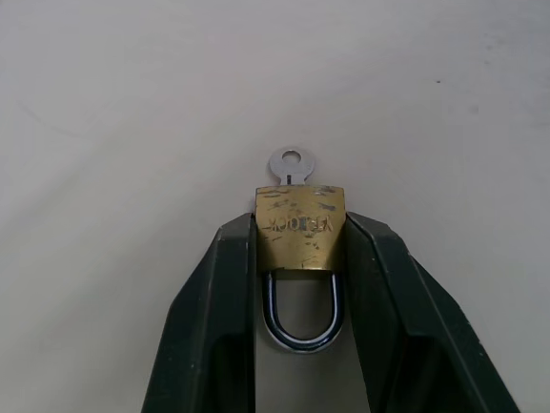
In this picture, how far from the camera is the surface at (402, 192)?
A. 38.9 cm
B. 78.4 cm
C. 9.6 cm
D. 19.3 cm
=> C.
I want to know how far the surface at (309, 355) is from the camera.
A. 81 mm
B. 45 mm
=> A.
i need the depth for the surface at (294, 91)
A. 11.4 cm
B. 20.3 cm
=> A.
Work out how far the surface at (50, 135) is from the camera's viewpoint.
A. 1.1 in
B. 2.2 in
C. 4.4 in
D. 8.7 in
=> C.
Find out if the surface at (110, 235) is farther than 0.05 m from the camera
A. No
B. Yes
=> B.
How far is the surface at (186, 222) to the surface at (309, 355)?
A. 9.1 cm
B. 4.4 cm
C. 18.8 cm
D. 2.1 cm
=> B.
